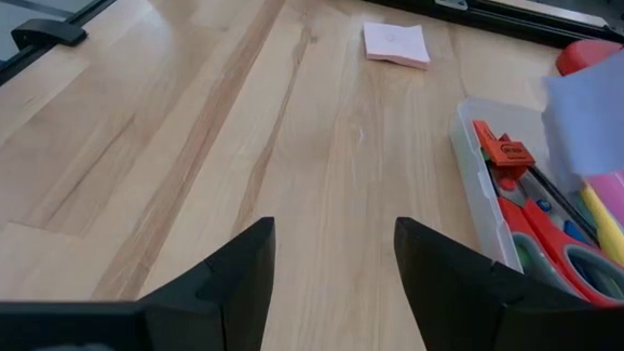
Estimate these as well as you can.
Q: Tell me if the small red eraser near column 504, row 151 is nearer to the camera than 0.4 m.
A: Yes.
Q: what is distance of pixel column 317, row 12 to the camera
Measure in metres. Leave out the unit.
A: 0.465
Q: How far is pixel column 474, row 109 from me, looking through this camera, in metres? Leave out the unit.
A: 0.322
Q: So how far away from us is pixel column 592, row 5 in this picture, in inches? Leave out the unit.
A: 119.5
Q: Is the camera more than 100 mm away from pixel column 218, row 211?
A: Yes.
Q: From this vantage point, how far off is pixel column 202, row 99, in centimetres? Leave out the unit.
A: 30.8
